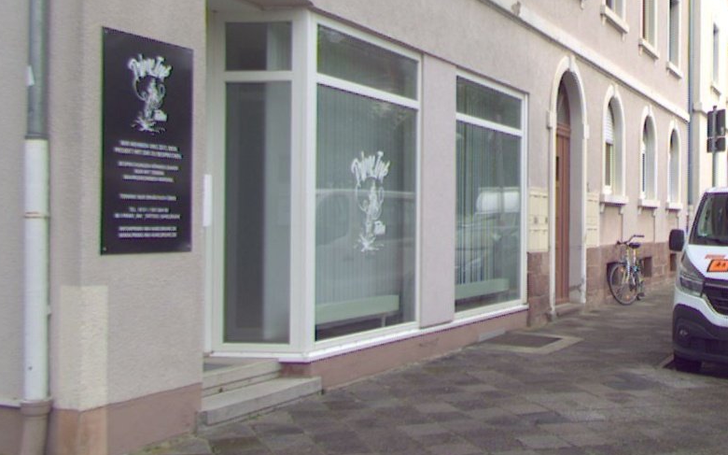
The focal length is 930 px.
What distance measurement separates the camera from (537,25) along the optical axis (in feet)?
38.9

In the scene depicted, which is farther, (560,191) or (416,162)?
(560,191)

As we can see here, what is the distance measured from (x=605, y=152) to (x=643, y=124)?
3.05 m

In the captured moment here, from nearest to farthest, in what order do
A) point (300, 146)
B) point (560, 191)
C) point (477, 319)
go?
1. point (300, 146)
2. point (477, 319)
3. point (560, 191)

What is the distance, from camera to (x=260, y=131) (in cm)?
772

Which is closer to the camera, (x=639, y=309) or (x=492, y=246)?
(x=492, y=246)

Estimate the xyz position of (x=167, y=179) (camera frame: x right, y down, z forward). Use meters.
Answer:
(-1.17, -0.28, 6.00)

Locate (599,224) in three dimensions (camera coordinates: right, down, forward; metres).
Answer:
(3.87, -0.04, 14.83)

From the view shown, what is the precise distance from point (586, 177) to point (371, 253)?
5.99 m

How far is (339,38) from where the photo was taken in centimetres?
857

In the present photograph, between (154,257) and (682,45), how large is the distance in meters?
18.2

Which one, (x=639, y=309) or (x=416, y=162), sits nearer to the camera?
(x=416, y=162)

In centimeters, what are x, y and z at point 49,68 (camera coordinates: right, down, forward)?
(-173, -86, 561)

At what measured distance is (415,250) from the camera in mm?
9176

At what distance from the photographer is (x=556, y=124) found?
13225 mm

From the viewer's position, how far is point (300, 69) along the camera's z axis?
7.51 meters

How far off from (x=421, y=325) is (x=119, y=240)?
4119 millimetres

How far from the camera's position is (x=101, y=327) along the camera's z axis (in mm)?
5602

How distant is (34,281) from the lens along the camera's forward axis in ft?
18.3

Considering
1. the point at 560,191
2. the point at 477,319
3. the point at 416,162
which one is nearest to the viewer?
the point at 416,162

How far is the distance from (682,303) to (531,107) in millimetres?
4119

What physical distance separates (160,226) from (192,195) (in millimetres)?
1535

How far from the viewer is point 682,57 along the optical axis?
21246mm
